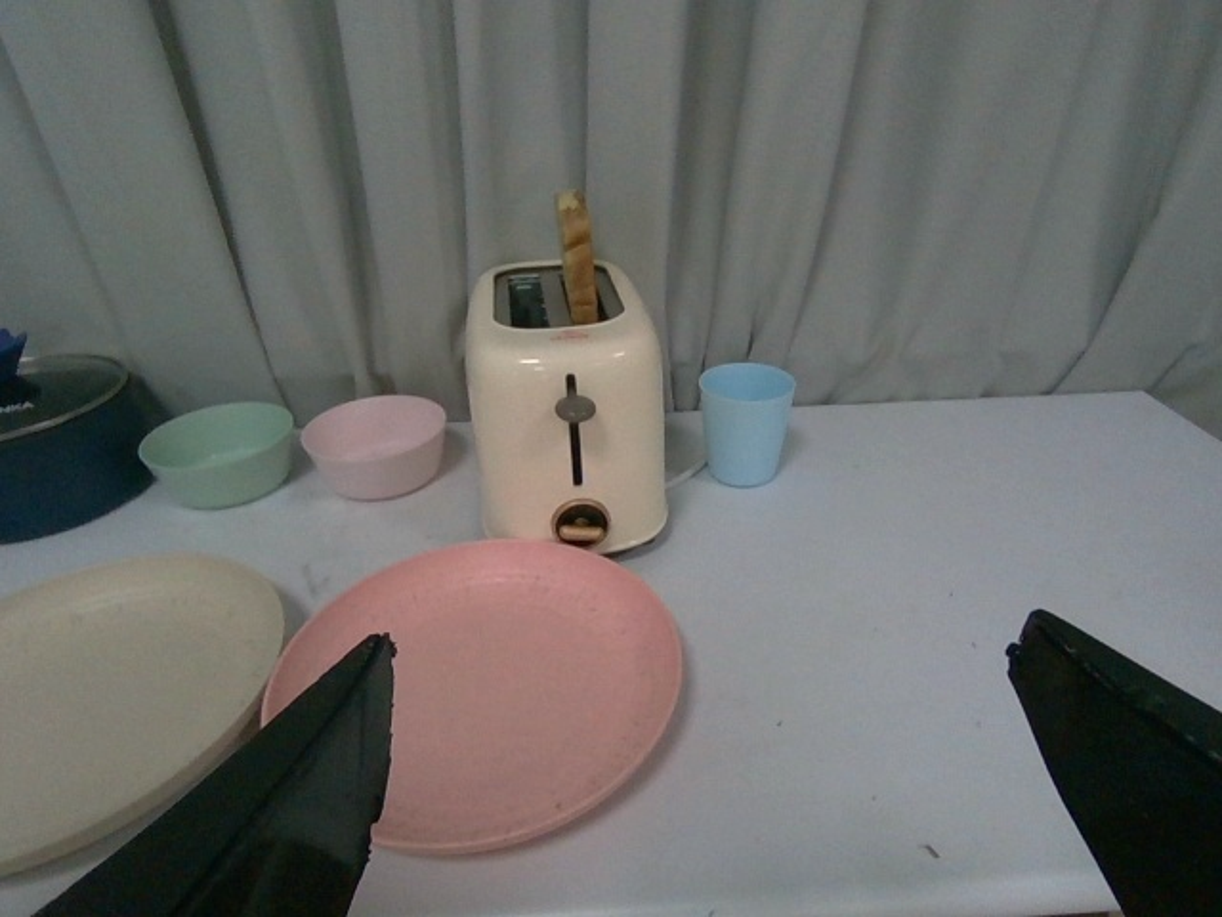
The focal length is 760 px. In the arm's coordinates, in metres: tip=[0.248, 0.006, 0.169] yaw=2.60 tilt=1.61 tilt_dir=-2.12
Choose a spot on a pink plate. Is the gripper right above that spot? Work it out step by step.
Pink plate: pixel (487, 688)
Where the gripper would land: below the picture
Error right in the picture ≈ -0.089 m
Error up in the picture ≈ 0.256 m
Picture right, in the arm's axes = (cos(yaw), sin(yaw)) = (cos(2.60), sin(2.60)) = (-0.857, 0.516)
Picture up, in the arm's axes = (-sin(yaw), cos(yaw)) = (-0.516, -0.857)
Move = error right * picture right + error up * picture up = -0.089 * (-0.857, 0.516) + 0.256 * (-0.516, -0.857) = (-0.056, -0.265) m
Goal = tip + move = (0.248, 0.006) + (-0.056, -0.265) = (0.192, -0.259) m
Length of the move = sqrt((-0.056)^2 + (-0.265)^2) = 0.271 m
Lined up (within 0.02 m)? 0.271 >= 0.02, so no
